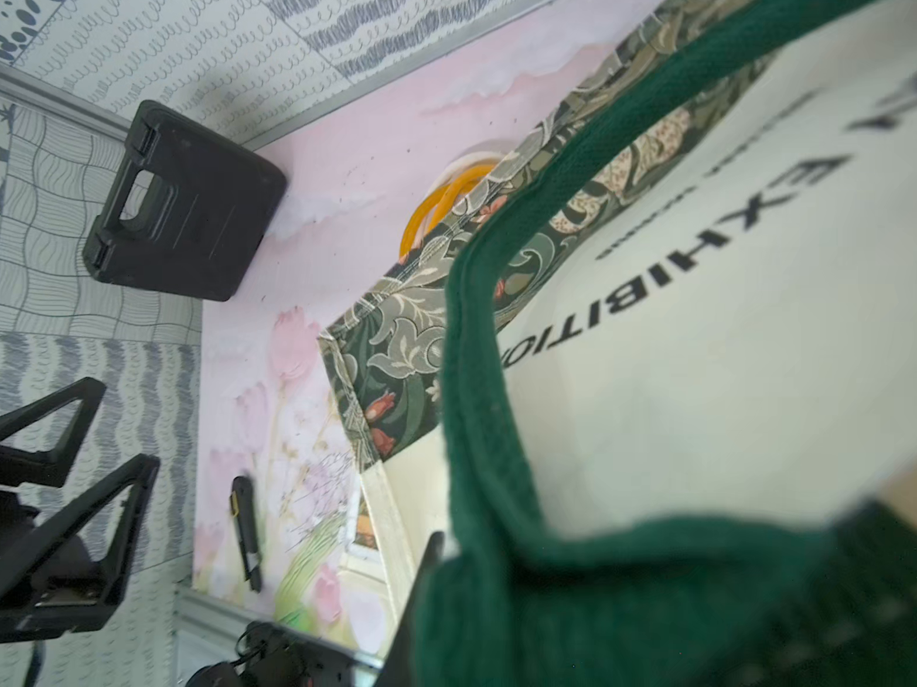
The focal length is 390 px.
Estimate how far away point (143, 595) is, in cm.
64.8
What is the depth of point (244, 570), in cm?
58.5
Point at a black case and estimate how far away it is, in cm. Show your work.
Location: (183, 249)
Edges: (149, 289), (217, 135)
Size in pixels = √((217 - 149)² + (289 - 135)²) = 168 px
Real size ≈ 23.0 cm
Distance from the camera = focal length · real size / size in pixels = 390 · 23.0 / 168 = 53.4 cm
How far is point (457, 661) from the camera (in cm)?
6.6
